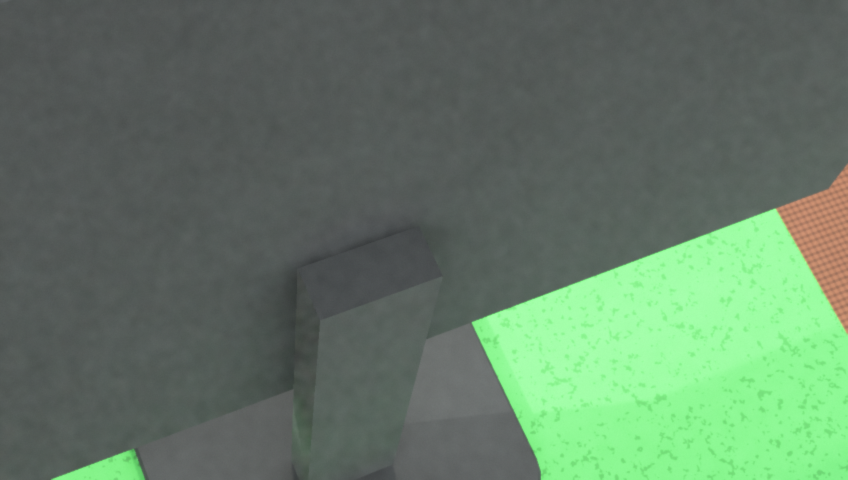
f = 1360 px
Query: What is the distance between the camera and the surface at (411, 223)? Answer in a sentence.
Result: The depth is 574 mm.
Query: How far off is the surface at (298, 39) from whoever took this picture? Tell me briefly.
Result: 415 mm or so.
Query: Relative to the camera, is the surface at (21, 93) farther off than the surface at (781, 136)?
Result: Nope.
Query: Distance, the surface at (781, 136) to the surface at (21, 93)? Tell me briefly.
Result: Roughly 410 mm.
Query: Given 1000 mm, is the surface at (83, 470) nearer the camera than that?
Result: Yep.
